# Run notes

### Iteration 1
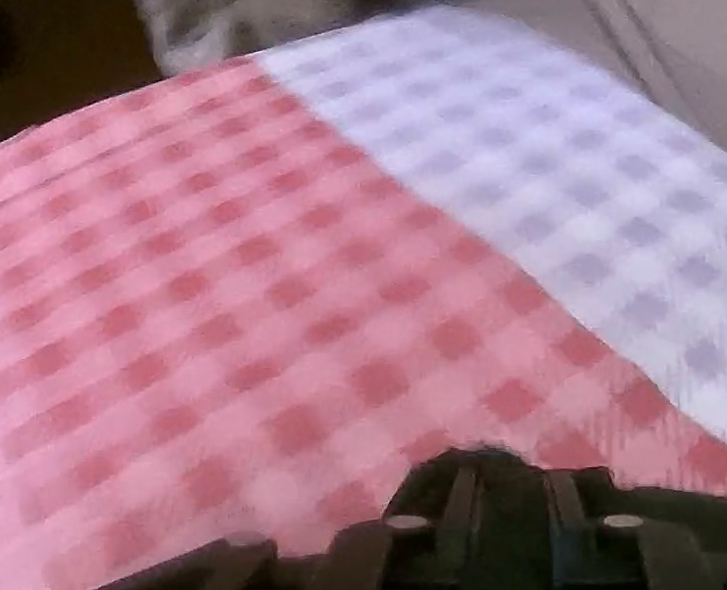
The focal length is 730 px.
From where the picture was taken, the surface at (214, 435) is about 19.4 cm away.
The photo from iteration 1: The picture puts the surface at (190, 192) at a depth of 27.5 cm.

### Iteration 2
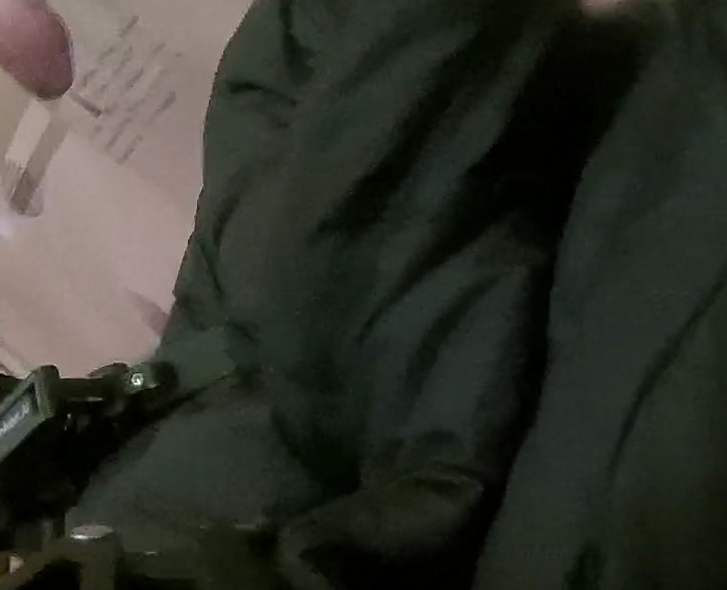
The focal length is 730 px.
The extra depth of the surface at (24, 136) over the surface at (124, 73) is 16.1 cm.
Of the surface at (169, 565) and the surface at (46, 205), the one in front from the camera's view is the surface at (169, 565).
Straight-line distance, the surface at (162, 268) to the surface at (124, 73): 28.8 cm.
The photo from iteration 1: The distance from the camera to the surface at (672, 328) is 20.4 cm.
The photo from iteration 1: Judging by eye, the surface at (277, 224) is 25.6 cm from the camera.
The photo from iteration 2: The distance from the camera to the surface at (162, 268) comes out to 80.4 cm.
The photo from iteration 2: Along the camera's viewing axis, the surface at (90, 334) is 88.7 cm out.
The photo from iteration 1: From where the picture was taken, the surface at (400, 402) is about 19.6 cm away.
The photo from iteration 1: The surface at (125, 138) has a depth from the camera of 30.8 cm.
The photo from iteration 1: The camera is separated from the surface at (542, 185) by 25.9 cm.
